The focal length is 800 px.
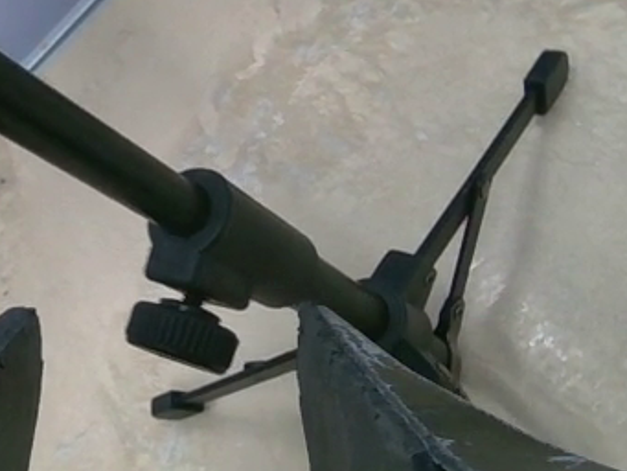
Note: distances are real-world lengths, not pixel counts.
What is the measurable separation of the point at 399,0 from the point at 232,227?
0.220 m

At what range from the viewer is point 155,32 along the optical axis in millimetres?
400

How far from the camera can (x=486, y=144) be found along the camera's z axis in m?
0.304

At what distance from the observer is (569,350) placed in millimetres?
269

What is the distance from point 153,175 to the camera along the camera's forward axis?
133 millimetres

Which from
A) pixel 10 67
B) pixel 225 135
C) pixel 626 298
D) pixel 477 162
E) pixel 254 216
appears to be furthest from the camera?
pixel 225 135

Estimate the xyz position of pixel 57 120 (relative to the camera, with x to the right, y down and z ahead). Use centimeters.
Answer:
(-3.8, -1.7, 11.3)

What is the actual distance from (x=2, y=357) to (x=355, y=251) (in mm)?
213

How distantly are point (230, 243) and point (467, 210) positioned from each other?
0.135m

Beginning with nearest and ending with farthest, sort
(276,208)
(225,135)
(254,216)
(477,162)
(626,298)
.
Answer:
(254,216) → (626,298) → (477,162) → (276,208) → (225,135)

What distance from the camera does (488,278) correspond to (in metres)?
0.288

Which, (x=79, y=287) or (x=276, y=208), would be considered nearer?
(x=276, y=208)

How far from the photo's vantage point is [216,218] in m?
0.147

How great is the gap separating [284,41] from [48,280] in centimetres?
16.0

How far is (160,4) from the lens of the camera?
1.330 ft

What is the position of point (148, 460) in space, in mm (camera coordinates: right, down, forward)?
(-68, 92, 322)

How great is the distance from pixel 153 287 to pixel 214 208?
210 millimetres

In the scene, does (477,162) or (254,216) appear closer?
(254,216)

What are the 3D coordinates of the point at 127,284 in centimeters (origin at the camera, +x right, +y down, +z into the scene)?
(-8.5, 2.2, 35.6)

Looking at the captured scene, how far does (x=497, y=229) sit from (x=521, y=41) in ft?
0.240

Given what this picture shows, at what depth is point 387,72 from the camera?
1.089ft

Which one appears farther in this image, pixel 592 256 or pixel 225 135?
pixel 225 135

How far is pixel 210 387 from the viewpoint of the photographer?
1.022 ft
